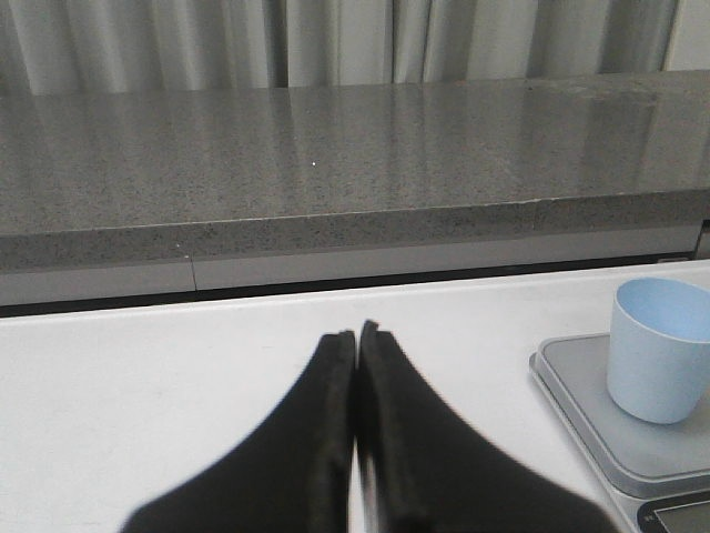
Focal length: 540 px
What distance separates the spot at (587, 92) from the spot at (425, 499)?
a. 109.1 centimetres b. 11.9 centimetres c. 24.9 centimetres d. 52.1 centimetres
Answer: a
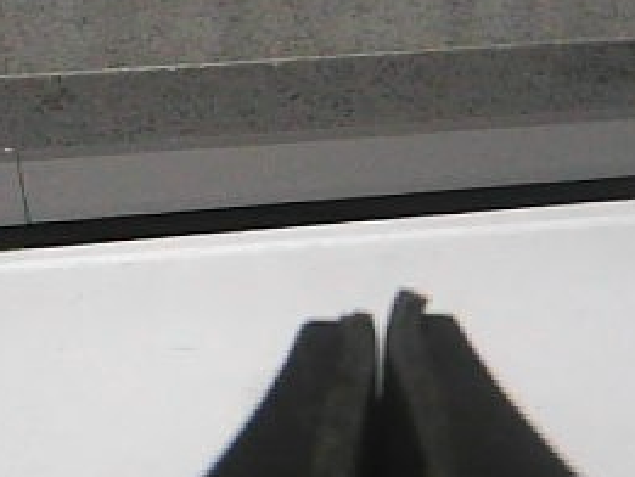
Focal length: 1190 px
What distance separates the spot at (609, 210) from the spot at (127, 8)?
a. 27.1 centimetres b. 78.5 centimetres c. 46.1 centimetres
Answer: a
